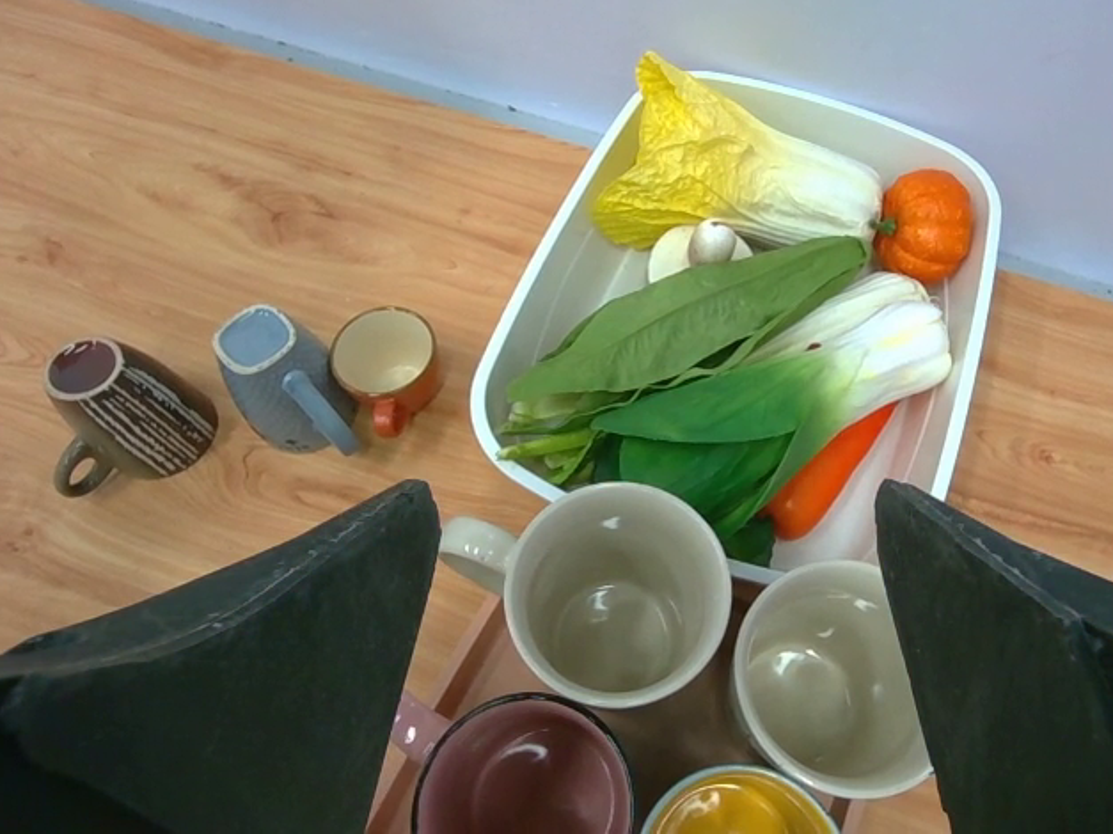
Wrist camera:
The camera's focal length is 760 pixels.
Input: the orange cup at (386, 368) how wide
Output: around 61mm
Input: Estimate the real-world distance between the striped dark mug at (141, 417) and the orange cup at (386, 368).
Output: around 140mm
Input: Please report the distance between the lens and the striped dark mug at (141, 417).
Output: around 441mm
